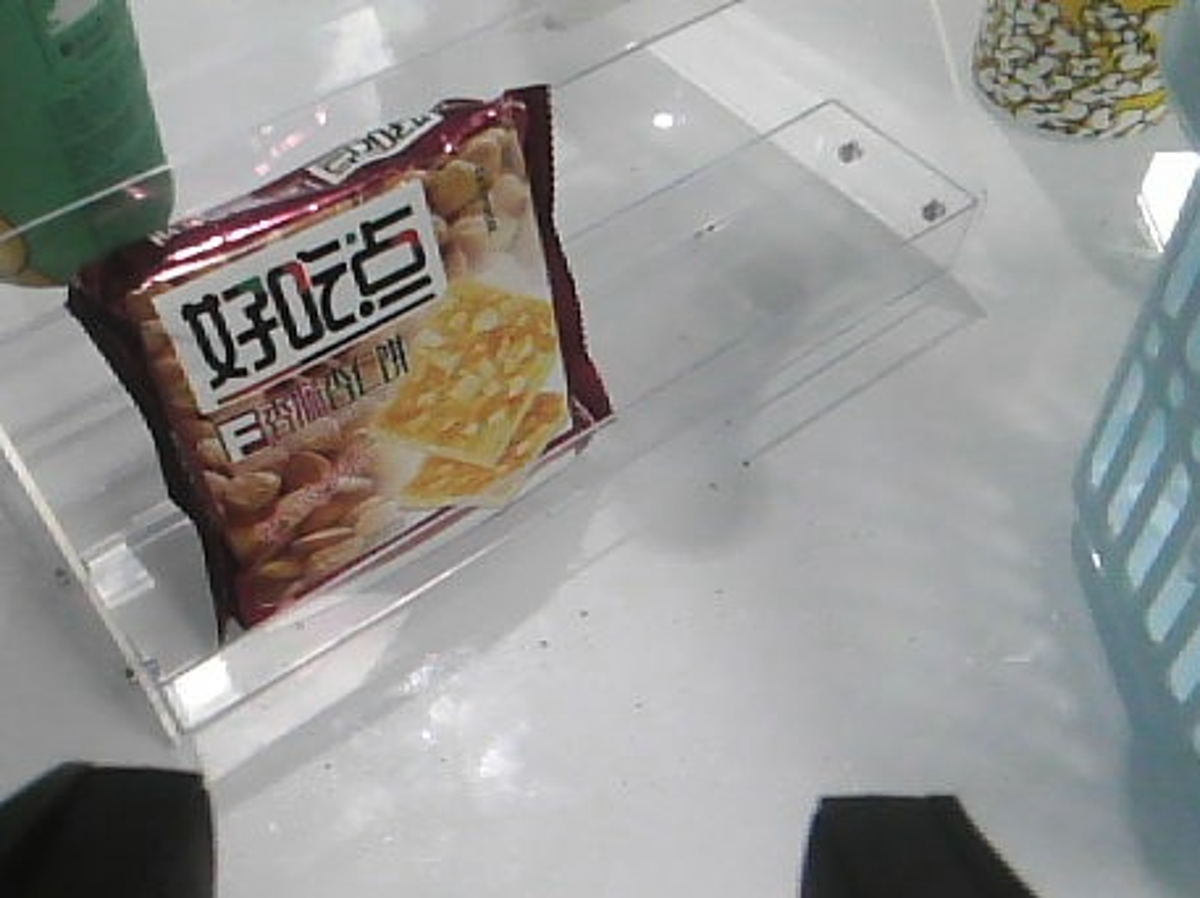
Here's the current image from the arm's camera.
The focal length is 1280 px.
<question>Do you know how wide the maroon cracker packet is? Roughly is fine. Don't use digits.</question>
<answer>thirteen centimetres</answer>
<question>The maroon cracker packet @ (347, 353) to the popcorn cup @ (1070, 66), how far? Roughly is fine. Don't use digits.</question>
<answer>thirty-five centimetres</answer>
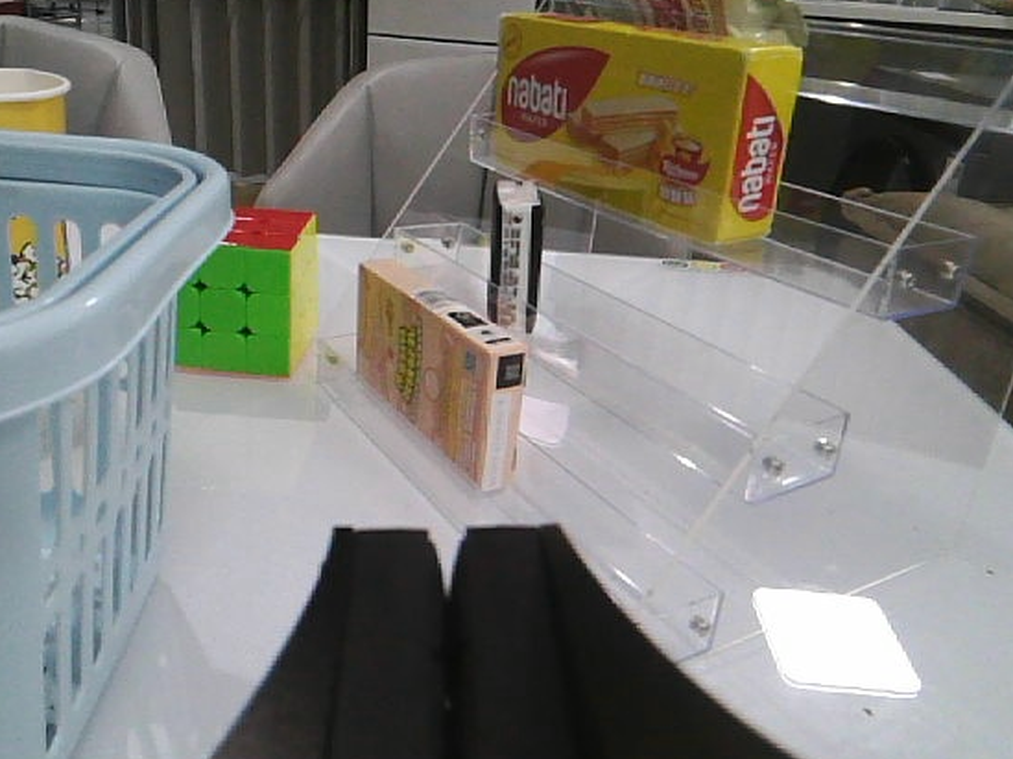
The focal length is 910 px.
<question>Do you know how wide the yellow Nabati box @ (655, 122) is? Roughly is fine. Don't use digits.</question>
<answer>nine centimetres</answer>
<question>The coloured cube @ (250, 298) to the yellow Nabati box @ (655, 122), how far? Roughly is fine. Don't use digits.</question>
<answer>twenty-seven centimetres</answer>
